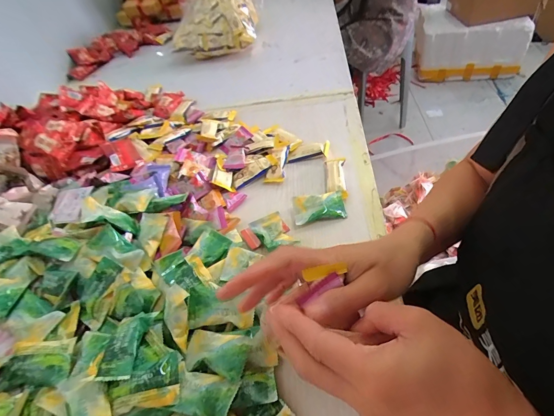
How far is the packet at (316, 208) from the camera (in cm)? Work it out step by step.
Edges: (291, 212), (344, 203)
Real size: about 7.2 cm
Apparent size = sqrt((344 - 291)^2 + (212 - 203)^2) = 54 px
Focal length: about 320 px
Distance = focal length * real size / apparent size = 320 * 7.2 / 54 = 42.7 cm
